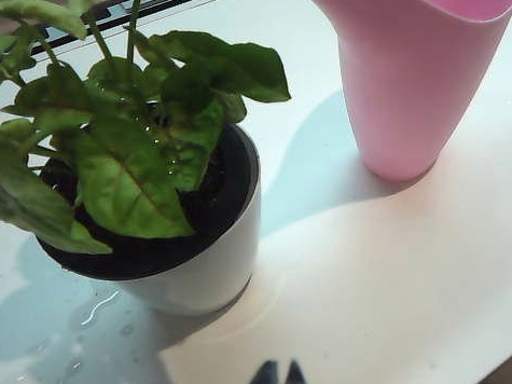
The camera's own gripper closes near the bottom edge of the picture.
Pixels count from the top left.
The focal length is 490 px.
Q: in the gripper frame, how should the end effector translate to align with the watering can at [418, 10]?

5.6 cm to the right / 3.2 cm up.

